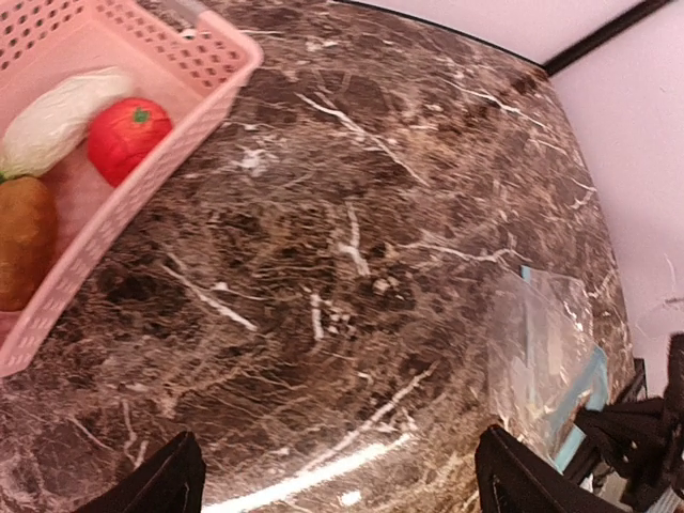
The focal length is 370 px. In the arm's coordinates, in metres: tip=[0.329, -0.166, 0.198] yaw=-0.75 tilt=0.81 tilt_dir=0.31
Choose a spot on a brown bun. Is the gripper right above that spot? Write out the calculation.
Brown bun: at (24, 241)
Where the gripper would land: (225, 389)
Gap right in the image ≈ -0.145 m
Gap up in the image ≈ 0.084 m
Image right, in the arm's axes = (cos(yaw), sin(yaw)) = (cos(-0.75), sin(-0.75)) = (0.732, -0.682)
Image up, in the arm's axes = (-sin(yaw), cos(yaw)) = (0.682, 0.732)
Move = gap right * image right + gap up * image up = -0.145 * (0.732, -0.682) + 0.084 * (0.682, 0.732) = (-0.049, 0.160) m
Goal = tip + move = (0.329, -0.166) + (-0.049, 0.160) = (0.280, -0.006) m
Length of the move = sqrt((-0.049)^2 + 0.160^2) = 0.167 m
Lined up (within 0.02 m)? 0.167 >= 0.02, so no
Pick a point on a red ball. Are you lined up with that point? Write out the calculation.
Red ball: at (126, 136)
Where the gripper would land: (225, 389)
Gap right in the image ≈ -0.087 m
Gap up in the image ≈ 0.155 m
Image right, in the arm's axes = (cos(yaw), sin(yaw)) = (cos(-0.75), sin(-0.75)) = (0.732, -0.682)
Image up, in the arm's axes = (-sin(yaw), cos(yaw)) = (0.682, 0.732)
Move = gap right * image right + gap up * image up = -0.087 * (0.732, -0.682) + 0.155 * (0.682, 0.732) = (0.042, 0.173) m
Goal = tip + move = (0.329, -0.166) + (0.042, 0.173) = (0.371, 0.007) m
Length of the move = sqrt(0.042^2 + 0.173^2) = 0.178 m
Lined up (within 0.02 m)? 0.178 >= 0.02, so no
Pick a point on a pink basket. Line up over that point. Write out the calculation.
Pink basket: at (174, 136)
Where the gripper would land: (225, 389)
Gap right in the image ≈ -0.055 m
Gap up in the image ≈ 0.148 m
Image right, in the arm's axes = (cos(yaw), sin(yaw)) = (cos(-0.75), sin(-0.75)) = (0.732, -0.682)
Image up, in the arm's axes = (-sin(yaw), cos(yaw)) = (0.682, 0.732)
Move = gap right * image right + gap up * image up = -0.055 * (0.732, -0.682) + 0.148 * (0.682, 0.732) = (0.061, 0.146) m
Goal = tip + move = (0.329, -0.166) + (0.061, 0.146) = (0.390, -0.020) m
Length of the move = sqrt(0.061^2 + 0.146^2) = 0.158 m
Already lined up (within 0.02 m)? 0.158 >= 0.02, so no
